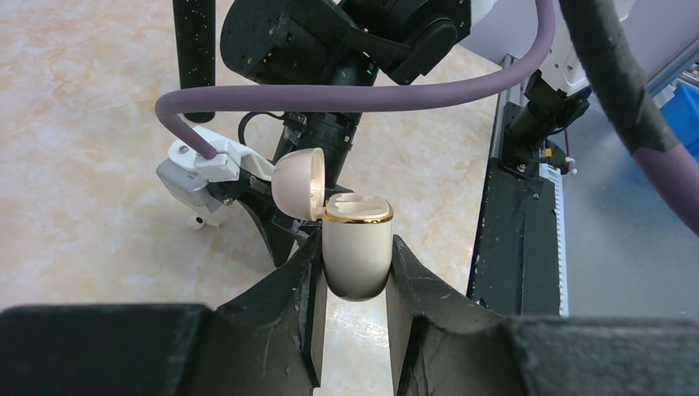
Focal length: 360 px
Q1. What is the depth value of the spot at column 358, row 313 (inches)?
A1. 14.3 in

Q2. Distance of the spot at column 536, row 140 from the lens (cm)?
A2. 59.2 cm

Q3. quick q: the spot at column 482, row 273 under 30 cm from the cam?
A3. no

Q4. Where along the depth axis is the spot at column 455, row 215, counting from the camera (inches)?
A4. 19.0 in

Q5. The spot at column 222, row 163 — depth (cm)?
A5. 19.2 cm

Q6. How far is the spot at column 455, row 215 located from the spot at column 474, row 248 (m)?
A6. 0.050 m

